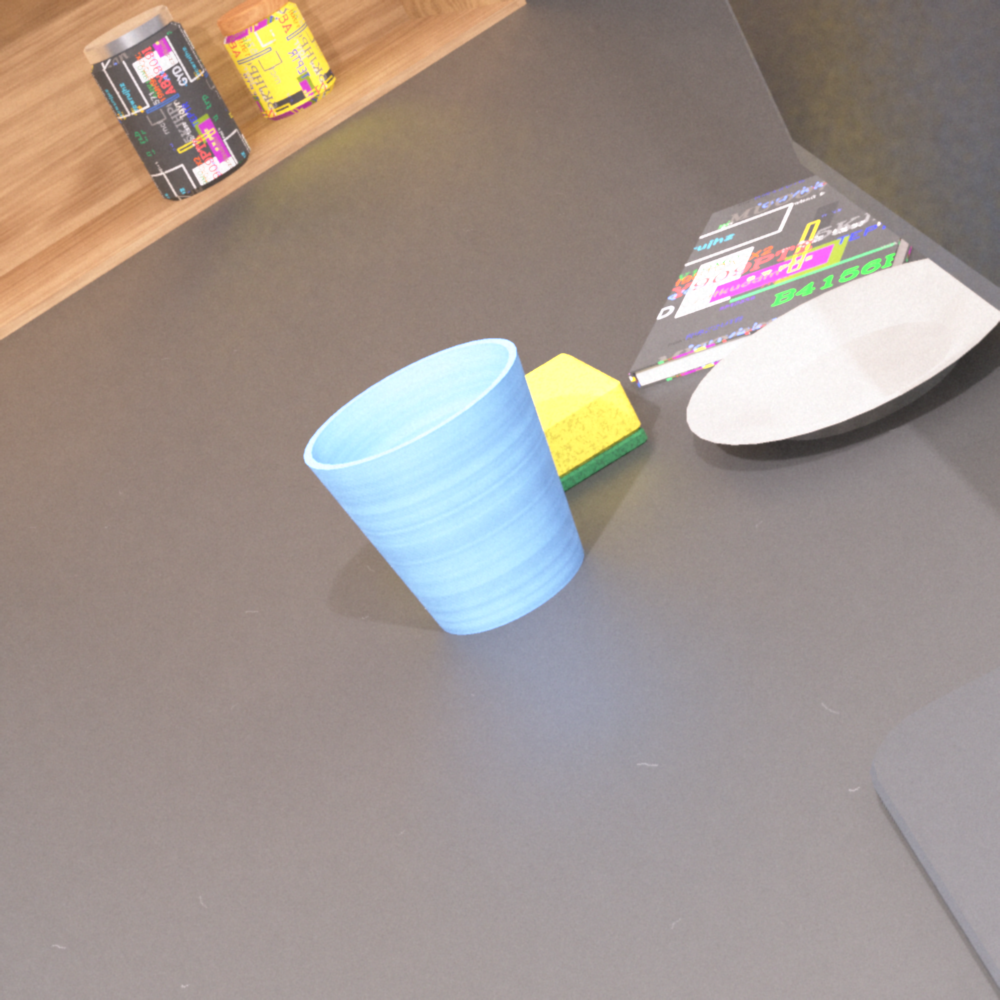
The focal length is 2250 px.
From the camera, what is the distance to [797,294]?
3.265ft

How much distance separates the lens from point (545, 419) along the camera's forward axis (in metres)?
0.945

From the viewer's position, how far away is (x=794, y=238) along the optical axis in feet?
3.490

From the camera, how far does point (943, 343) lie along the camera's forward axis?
88.5cm

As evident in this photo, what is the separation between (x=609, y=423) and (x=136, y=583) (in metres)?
0.291

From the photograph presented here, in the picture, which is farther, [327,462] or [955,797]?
[327,462]

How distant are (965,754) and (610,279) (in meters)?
0.598

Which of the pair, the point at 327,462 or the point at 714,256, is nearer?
the point at 327,462

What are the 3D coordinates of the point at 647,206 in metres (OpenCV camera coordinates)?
(0.083, -0.165, 1.266)

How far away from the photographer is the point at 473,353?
0.889m

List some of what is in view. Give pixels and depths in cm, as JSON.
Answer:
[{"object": "plate", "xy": [842, 358], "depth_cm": 92.1}]

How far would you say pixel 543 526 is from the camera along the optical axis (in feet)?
2.803

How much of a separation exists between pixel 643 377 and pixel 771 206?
6.30 inches

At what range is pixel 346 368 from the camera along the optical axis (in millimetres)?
1270

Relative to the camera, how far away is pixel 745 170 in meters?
1.236

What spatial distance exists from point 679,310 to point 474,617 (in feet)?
0.823

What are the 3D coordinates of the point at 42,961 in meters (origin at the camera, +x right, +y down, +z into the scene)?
(-0.162, 0.163, 0.798)

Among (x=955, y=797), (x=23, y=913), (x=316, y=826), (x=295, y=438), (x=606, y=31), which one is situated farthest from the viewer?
(x=606, y=31)
